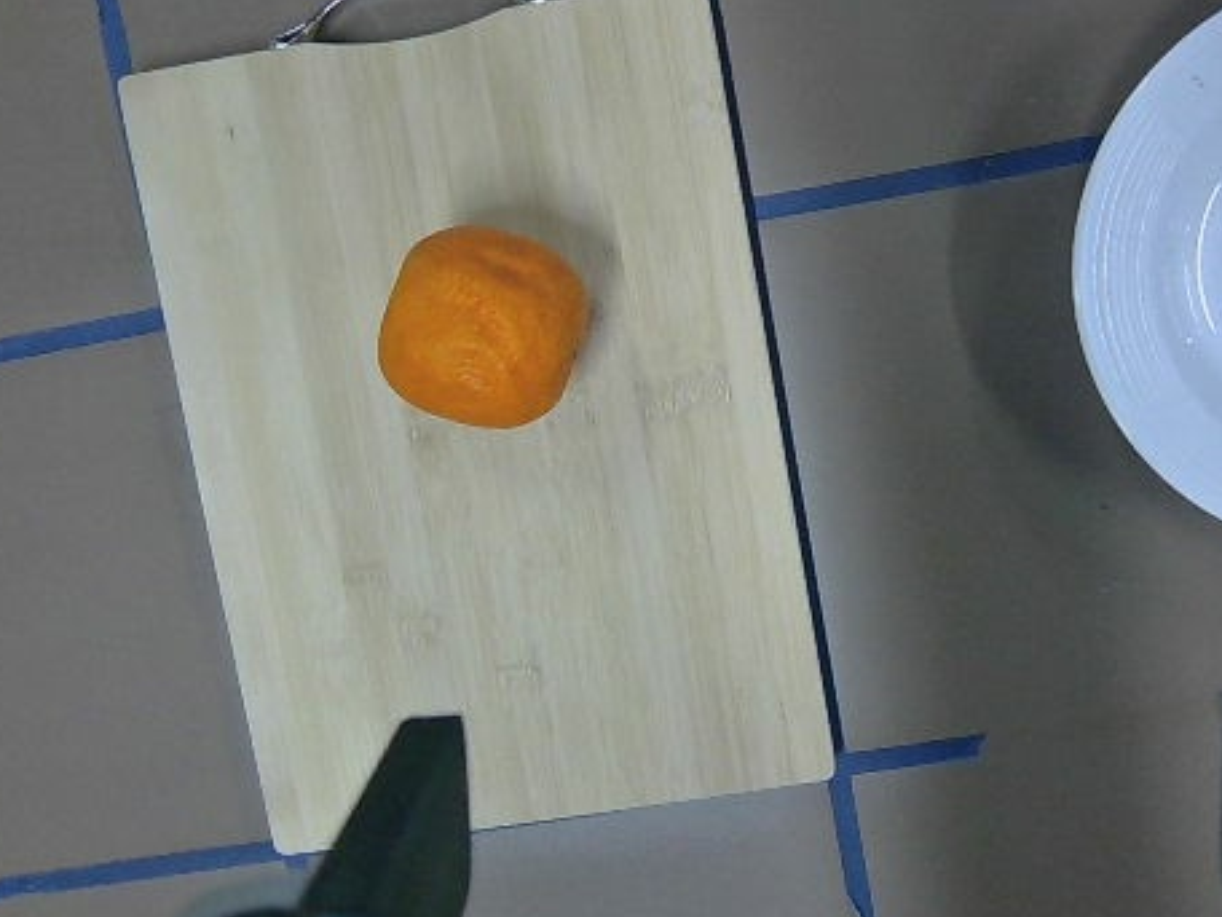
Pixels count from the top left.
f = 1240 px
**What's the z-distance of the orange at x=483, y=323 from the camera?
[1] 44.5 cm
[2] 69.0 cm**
[1]

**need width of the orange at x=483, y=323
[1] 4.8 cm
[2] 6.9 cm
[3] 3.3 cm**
[2]

